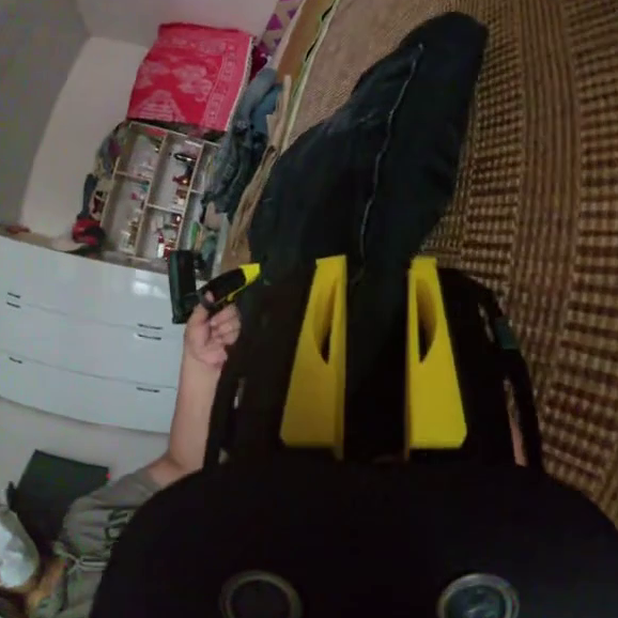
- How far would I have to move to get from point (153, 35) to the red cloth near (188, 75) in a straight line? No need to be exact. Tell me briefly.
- That's roughly 0.7 meters.
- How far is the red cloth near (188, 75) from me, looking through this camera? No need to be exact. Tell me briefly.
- Close to 1.9 meters.
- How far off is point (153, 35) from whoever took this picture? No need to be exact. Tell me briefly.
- It's roughly 1.8 meters from the lens.
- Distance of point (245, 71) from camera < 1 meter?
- No.
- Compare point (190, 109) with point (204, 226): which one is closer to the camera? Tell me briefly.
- Point (190, 109) is the nearer one.
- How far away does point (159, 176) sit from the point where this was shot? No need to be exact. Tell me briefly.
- About 2.4 meters from the camera.
